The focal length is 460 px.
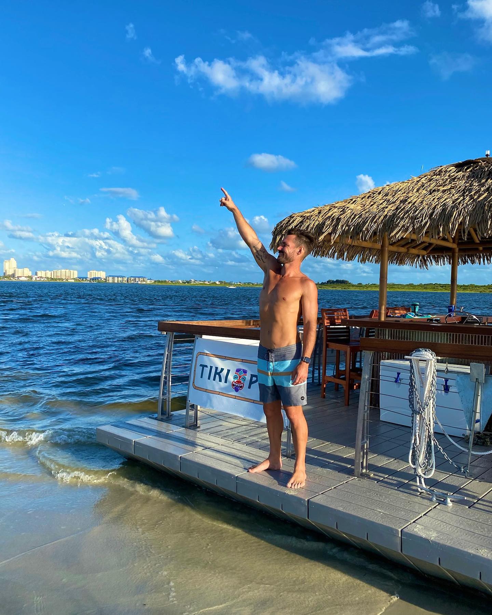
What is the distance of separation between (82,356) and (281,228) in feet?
34.0

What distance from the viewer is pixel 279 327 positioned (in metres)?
3.40

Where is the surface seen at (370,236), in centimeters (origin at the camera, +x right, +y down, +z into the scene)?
(161, -92, 593)

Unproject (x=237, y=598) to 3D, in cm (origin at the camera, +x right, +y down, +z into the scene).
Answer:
(-5, 181, 286)

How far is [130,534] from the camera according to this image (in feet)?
12.2

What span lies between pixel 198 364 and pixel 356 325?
1.90 m

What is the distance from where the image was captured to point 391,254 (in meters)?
8.50

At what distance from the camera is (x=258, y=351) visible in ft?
12.1

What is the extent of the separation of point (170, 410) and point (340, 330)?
2.71 metres

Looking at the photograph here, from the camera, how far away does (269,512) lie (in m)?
3.68

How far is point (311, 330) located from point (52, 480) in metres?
3.47

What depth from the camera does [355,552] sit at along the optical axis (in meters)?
3.29

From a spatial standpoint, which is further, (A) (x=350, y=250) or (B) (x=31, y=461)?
(A) (x=350, y=250)

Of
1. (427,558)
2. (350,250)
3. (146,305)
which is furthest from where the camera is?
(146,305)

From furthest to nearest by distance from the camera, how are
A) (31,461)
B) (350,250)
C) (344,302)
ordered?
(344,302), (350,250), (31,461)

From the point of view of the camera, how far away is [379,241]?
7.00 meters

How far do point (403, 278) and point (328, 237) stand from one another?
8901mm

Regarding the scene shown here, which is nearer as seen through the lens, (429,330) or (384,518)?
(384,518)

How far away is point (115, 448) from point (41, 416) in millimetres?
3866

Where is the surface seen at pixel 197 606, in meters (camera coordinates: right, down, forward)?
(-0.29, 1.82, 2.79)

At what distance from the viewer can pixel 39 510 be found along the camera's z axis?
13.7 feet

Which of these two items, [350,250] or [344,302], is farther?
[344,302]

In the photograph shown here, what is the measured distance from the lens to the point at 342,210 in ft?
19.9
